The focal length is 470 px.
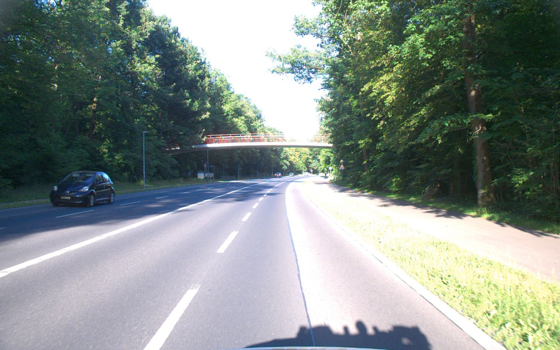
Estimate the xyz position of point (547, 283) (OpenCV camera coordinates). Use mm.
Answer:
(3393, 1376, 6087)

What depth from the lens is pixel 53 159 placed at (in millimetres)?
34956

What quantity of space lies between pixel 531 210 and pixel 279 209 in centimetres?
917

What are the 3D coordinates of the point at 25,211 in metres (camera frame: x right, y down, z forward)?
(-8.82, 1.28, 16.01)

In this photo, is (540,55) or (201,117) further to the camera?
(201,117)

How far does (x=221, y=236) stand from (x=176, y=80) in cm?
5888

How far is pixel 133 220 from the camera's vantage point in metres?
14.3

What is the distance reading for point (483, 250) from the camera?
901cm

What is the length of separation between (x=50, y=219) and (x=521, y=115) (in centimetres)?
1586

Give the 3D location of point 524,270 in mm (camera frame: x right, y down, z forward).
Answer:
(3623, 1411, 7116)

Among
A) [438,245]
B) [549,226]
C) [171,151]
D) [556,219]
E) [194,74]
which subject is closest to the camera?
[438,245]

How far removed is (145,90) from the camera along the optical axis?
197 ft

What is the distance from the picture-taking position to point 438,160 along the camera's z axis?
25.2m

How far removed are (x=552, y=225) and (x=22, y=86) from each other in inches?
1003

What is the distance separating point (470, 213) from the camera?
55.1 ft

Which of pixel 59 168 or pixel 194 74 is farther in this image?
pixel 194 74

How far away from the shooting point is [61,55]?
22914mm

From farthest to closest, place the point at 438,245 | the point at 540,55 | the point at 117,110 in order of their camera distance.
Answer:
the point at 117,110 → the point at 540,55 → the point at 438,245

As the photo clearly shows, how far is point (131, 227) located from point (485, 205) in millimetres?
12665

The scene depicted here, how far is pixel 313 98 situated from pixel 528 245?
36921 mm

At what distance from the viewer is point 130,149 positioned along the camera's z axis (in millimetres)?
49648

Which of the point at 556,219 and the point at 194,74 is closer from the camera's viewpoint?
the point at 556,219

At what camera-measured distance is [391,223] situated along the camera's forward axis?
13.3 meters
